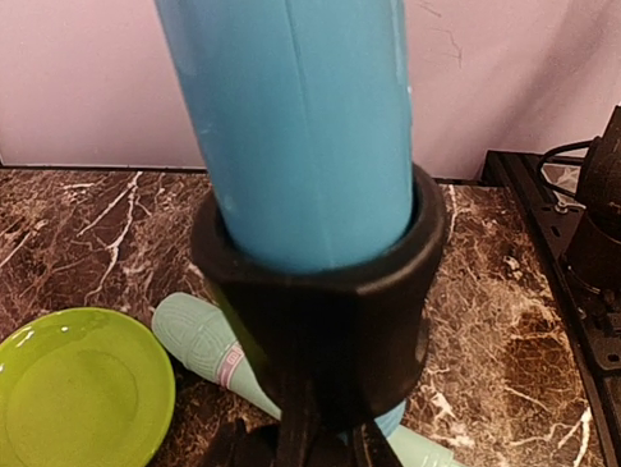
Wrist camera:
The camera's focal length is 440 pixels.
### Say which is nearer to the lens: the spot at pixel (395, 434) or the spot at pixel (468, 211).
spot at pixel (395, 434)

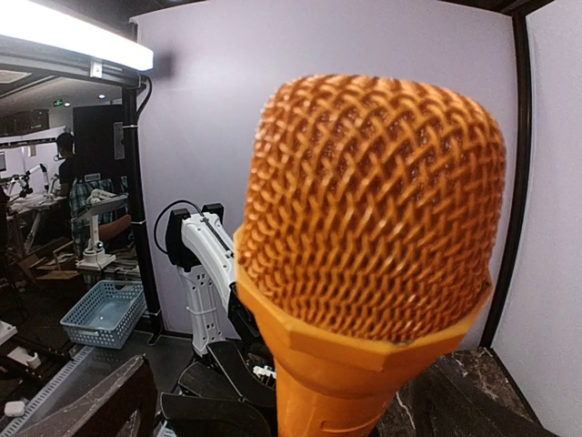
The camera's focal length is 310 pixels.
### Say which is nearer to the lens: the spot at pixel (508, 391) or the spot at pixel (177, 349).
spot at pixel (508, 391)

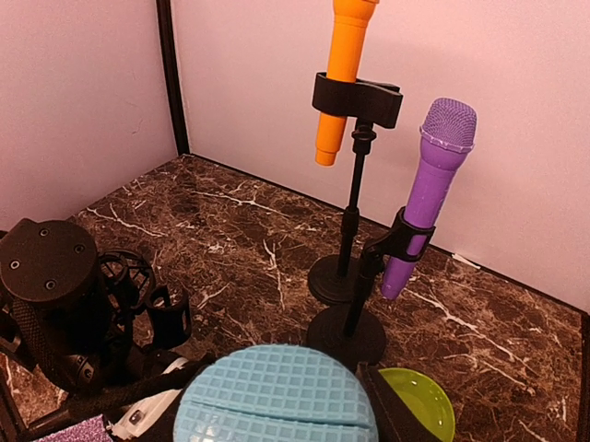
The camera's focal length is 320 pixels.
### Say which is nearer to the lens: the spot at pixel (56, 276) or the spot at pixel (294, 13).
spot at pixel (56, 276)

